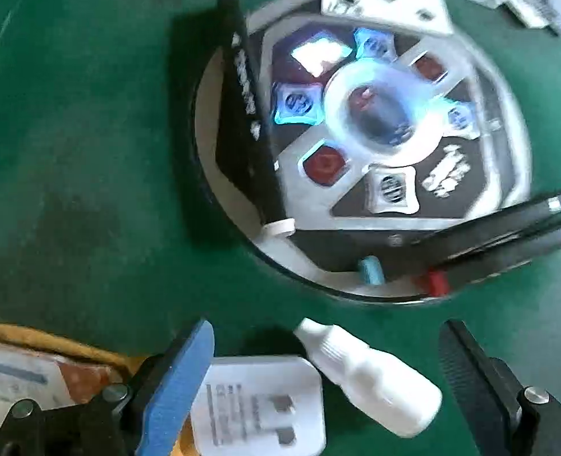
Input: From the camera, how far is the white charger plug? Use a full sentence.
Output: The white charger plug sits 11.6 centimetres from the camera.
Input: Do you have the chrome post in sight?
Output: No.
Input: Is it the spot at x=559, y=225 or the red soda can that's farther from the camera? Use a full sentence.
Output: I can't spot any red soda can.
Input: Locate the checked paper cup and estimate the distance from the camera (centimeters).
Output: I can't answer that: there isn't a checked paper cup in the photo.
